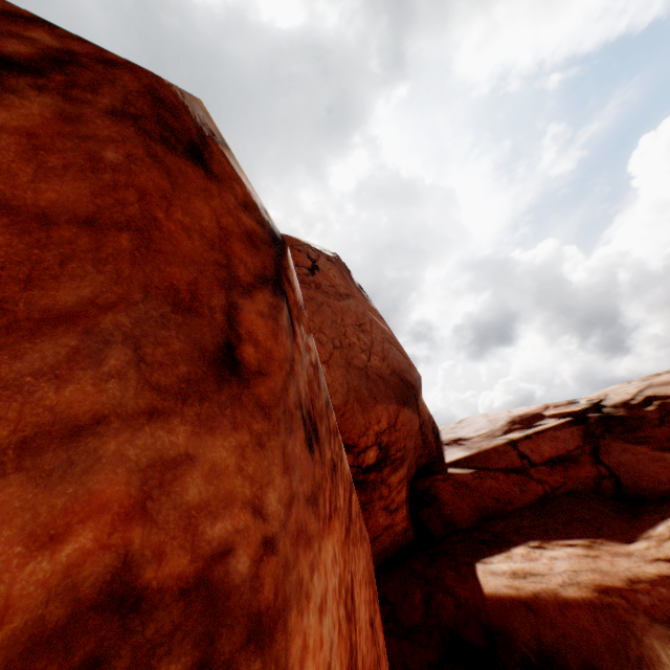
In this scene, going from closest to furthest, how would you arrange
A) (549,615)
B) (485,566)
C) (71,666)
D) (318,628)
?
(71,666), (318,628), (549,615), (485,566)

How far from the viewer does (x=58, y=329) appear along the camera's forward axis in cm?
115

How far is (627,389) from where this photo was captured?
45.9 ft

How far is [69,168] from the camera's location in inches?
54.9

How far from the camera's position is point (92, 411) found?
1.11m

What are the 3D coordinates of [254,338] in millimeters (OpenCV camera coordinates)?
(-469, 21, 1962)

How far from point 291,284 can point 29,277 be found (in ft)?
5.49

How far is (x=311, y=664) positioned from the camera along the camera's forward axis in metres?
1.82

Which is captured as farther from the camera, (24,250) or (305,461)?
(305,461)

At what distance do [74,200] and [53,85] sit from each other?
0.63 m

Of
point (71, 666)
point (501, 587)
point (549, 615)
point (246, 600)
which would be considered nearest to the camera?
point (71, 666)

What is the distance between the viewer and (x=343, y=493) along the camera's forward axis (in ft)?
11.1

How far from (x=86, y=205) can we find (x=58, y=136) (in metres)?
0.35

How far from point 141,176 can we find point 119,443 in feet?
4.03

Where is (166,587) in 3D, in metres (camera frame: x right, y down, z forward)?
(-0.56, 0.84, 1.12)

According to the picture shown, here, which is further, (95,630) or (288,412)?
(288,412)

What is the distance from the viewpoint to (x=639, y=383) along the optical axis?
615 inches

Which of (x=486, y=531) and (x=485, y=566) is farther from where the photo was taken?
(x=486, y=531)

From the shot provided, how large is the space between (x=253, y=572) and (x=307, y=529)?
2.35 feet

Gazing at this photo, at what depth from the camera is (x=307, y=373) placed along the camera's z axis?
106 inches

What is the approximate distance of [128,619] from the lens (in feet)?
3.28

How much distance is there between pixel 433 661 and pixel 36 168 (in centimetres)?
980

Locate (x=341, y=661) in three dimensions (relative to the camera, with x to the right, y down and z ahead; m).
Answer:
(0.05, 2.33, 2.40)
